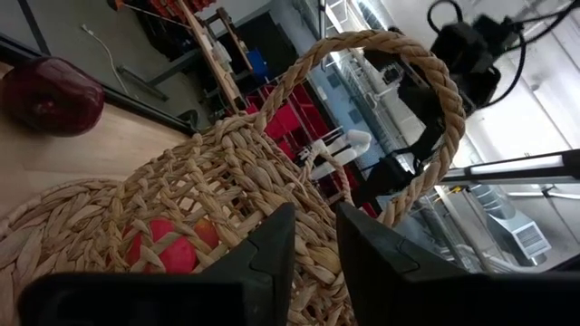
Prompt: Guess how far the spot at pixel (397, 14) is from the lens. (in cm) Format: JSON
Response: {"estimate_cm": 323.7}

Prompt: distance from camera to the spot at pixel (200, 185)? (in cm) Format: JSON
Response: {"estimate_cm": 18.2}

Prompt: Which one is more in the foreground, the spot at pixel (60, 128) or the spot at pixel (237, 55)? Format: JSON
Response: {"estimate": "spot at pixel (60, 128)"}

Prompt: Which of the spot at pixel (564, 145) and the spot at pixel (159, 112) is at the greater distance from the camera? Format: JSON
Response: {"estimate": "spot at pixel (564, 145)"}

Prompt: Estimate how far from the lens the spot at pixel (4, 119) is. (in cm) Format: JSON
Response: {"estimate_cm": 28.1}

Prompt: What's the length of the vector from the spot at pixel (564, 145) to the spot at pixel (200, 185)? (in cm) Format: JSON
Response: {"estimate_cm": 259.6}

